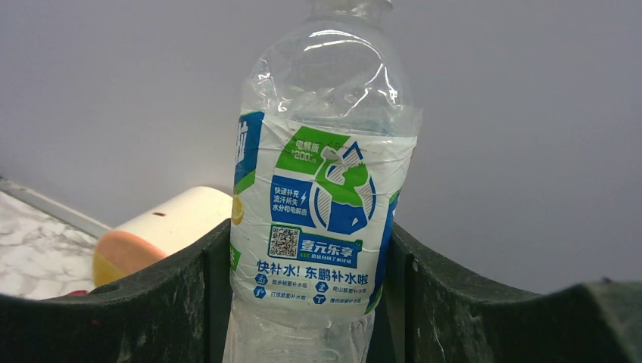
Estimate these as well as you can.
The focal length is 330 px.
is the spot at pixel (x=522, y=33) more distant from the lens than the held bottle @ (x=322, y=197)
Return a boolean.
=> true
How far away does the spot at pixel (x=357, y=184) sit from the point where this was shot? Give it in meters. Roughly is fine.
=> approximately 0.11 meters
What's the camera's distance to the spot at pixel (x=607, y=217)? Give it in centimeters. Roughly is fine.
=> approximately 43 centimeters
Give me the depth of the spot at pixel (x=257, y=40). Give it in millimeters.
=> approximately 431 millimeters
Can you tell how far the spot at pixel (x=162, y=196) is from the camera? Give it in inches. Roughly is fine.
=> approximately 25 inches
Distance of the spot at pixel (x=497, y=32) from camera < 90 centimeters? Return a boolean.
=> true
